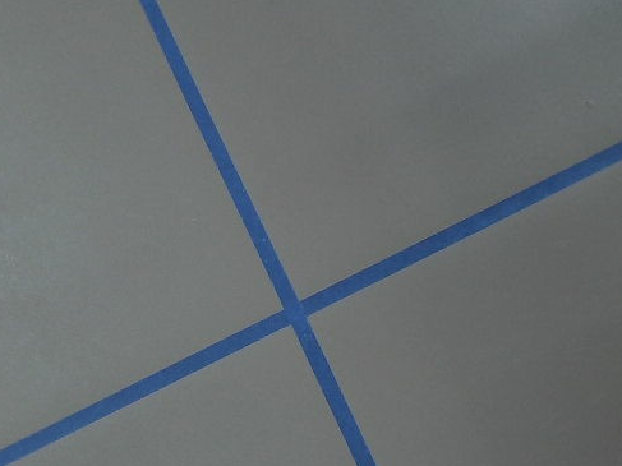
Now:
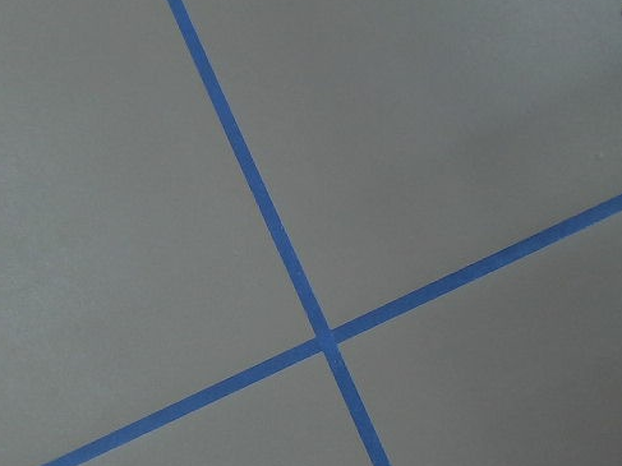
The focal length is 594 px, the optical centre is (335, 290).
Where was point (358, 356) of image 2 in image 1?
[329, 329]
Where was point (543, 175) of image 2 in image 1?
[529, 126]
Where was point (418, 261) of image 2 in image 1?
[393, 223]
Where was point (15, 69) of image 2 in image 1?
out of view
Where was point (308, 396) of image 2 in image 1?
[276, 373]
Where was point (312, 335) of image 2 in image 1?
[279, 307]
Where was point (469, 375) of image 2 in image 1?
[450, 347]
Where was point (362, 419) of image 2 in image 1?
[335, 397]
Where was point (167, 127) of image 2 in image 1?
[115, 81]
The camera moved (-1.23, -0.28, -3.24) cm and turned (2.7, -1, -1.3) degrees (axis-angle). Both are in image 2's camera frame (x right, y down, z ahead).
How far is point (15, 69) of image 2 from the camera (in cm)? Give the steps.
Same point in image 1: out of view, so can't triangulate
Estimated depth ~ 44.4 cm
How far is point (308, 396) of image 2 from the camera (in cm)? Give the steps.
Same point in image 1: (276, 373)
Lens distortion: small
Corrected for the turn = (276, 373) rotated by (-2.7, 1, 1.3) degrees = (284, 400)
Disparity in x = 284 - 308 = -24 px
Pixels from centre = 284 - 335 = -51 px
Depth = (focal length * move right - pixels from centre * move ahead) / disparity = (594 * (-1.23) - (-51) * (-3.24)) / (-24) = (-730.62 - 165.24) / (-24) = -895.86 / (-24) = 37.3 cm
